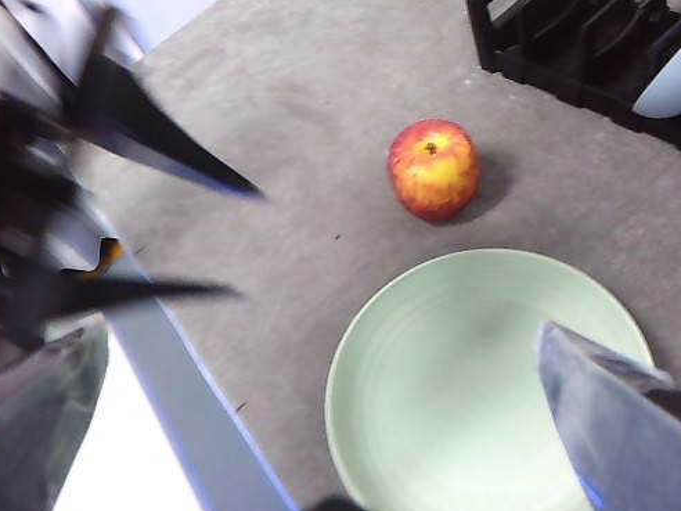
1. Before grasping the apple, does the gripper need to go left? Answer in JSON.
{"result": false}
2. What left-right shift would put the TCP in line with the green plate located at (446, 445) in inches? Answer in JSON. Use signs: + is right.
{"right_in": 3.0}
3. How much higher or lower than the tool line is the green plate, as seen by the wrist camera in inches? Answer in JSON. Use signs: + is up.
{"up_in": -8.0}
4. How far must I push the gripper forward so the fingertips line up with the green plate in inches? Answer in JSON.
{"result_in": 7.8}
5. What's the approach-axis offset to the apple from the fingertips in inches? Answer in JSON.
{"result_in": 13.0}
